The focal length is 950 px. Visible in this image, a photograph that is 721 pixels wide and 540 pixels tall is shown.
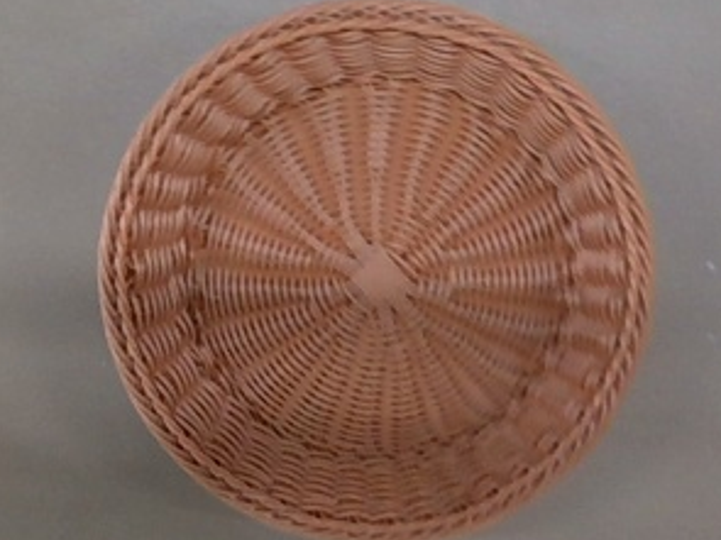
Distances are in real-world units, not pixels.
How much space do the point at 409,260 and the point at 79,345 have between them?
20.4cm

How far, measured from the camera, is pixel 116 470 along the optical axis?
580 millimetres

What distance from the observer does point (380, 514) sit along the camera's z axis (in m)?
0.53

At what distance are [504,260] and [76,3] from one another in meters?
0.28

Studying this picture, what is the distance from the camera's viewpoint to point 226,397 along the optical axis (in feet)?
1.80

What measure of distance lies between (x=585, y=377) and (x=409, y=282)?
0.369 feet

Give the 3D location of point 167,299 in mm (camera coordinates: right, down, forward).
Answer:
(-108, 17, 534)

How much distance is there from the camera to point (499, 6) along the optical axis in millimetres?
532

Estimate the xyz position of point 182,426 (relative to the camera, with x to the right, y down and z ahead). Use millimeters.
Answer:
(-99, 88, 523)

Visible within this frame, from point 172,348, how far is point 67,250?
89 mm

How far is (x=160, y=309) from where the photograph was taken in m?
0.53

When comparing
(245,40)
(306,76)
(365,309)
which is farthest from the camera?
(365,309)

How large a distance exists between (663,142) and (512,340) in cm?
14.1

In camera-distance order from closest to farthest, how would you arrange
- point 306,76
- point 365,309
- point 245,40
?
point 245,40
point 306,76
point 365,309

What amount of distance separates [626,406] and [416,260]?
0.517 feet

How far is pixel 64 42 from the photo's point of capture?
54.1 centimetres

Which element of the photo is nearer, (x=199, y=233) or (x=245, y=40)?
(x=245, y=40)

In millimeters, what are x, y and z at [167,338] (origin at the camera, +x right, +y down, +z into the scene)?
(-109, 39, 533)

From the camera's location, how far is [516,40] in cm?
48.3

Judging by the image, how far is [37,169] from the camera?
0.55m

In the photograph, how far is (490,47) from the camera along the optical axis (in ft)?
1.59

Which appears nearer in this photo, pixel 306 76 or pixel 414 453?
pixel 306 76
